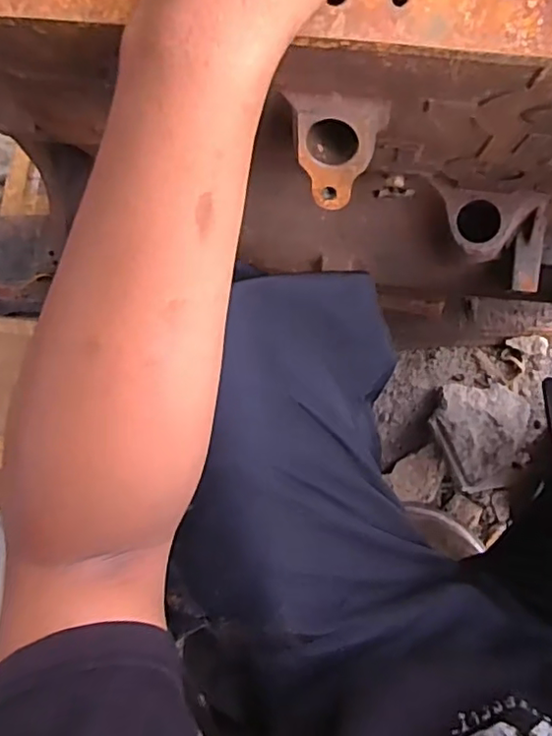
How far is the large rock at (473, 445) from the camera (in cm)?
75.2
